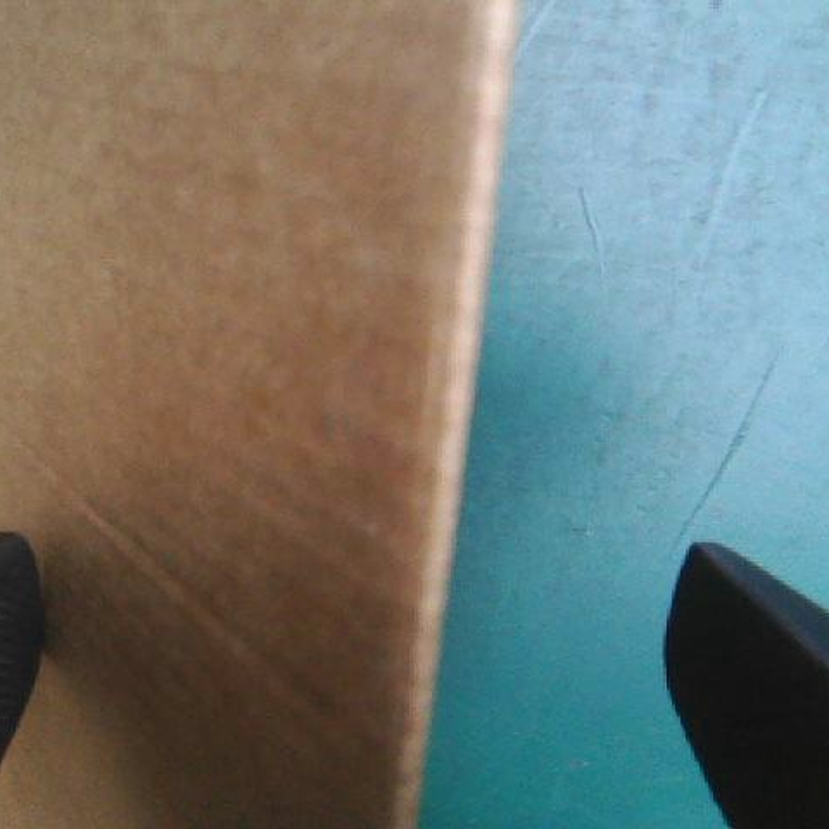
1. The cut brown cardboard box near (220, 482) within 7 centimetres of the fingers' ends?
yep
